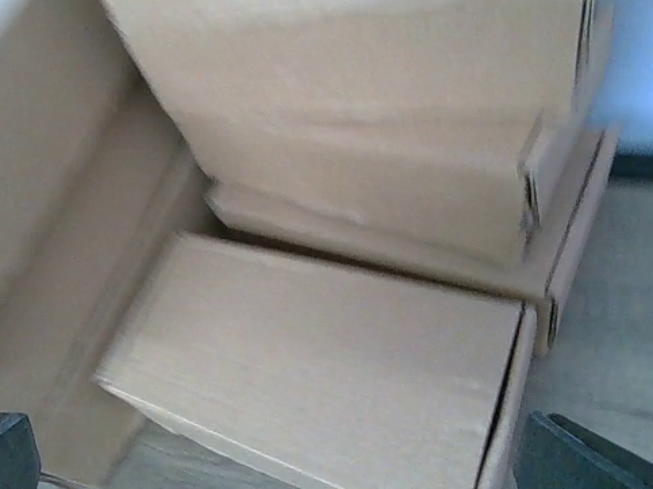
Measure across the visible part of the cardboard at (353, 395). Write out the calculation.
Real size: about 18.4 cm
Edge pixels: (116, 341), (511, 431)
Apparent size = sqrt((511 - 116)^2 + (431 - 341)^2) = 405 px
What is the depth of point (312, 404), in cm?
21.5
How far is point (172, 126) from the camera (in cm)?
28.6
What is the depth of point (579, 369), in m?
0.234
